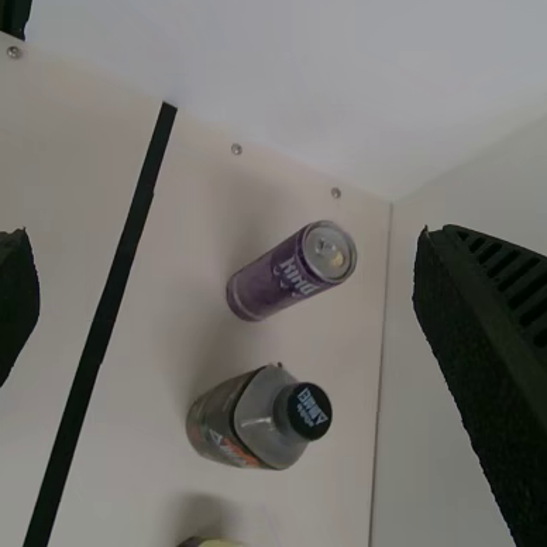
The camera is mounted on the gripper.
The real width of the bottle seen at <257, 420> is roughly 7.6 centimetres.
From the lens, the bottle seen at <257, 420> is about 40.2 centimetres away.
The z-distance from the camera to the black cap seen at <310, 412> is 38.5 centimetres.
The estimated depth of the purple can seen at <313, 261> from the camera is 45.5 centimetres.
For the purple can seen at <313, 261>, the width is 5.1 centimetres.
